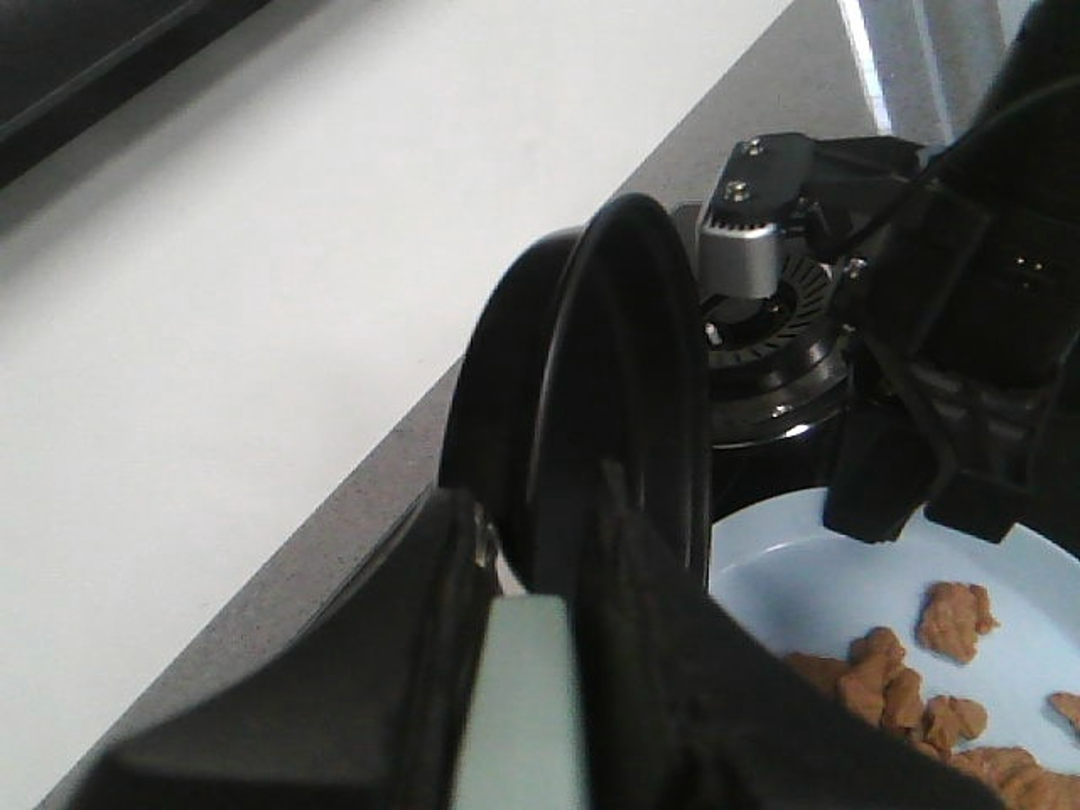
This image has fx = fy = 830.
what depth is the plate at [804, 586] at
[cm] Number only.
33.2
I'm about to grab the meat at [957, 616]. How wide is it, in cm? Number only.
2.5
What's the depth to the meat at [957, 616], in cm? Number only.
32.0
